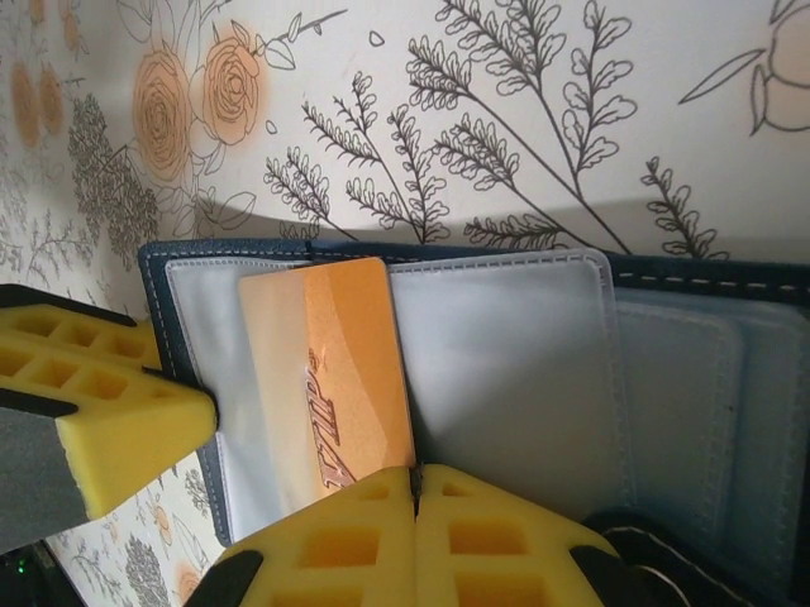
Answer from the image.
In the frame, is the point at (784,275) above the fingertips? Yes.
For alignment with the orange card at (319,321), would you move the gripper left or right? Going by the photo, left.
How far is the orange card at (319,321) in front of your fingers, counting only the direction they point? About 23 mm, forward only.
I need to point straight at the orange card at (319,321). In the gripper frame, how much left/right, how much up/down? Shift 20 mm to the left and 24 mm up.
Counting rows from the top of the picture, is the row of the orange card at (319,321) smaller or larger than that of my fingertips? The row number is smaller for the orange card at (319,321).
